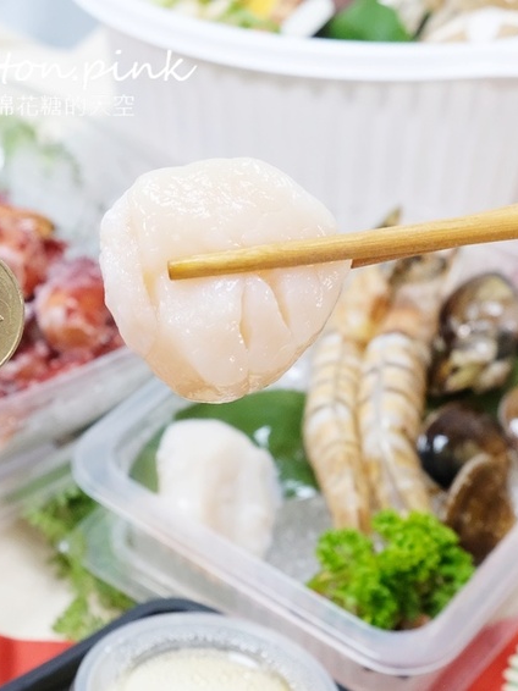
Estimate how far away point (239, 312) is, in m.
0.197
